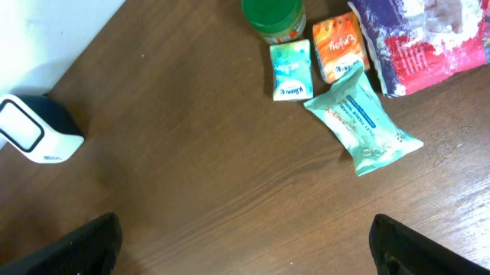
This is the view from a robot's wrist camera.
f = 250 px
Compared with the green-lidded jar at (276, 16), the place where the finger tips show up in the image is lower.
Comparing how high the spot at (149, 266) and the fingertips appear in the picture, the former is lower.
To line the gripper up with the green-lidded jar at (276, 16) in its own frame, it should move 3.5 centimeters right and 7.9 centimeters up.
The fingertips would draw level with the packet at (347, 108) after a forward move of 21.1 centimeters.
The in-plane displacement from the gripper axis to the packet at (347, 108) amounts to 12.4 centimeters right and 2.0 centimeters down.
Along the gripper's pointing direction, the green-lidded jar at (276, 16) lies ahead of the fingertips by 22.8 centimeters.
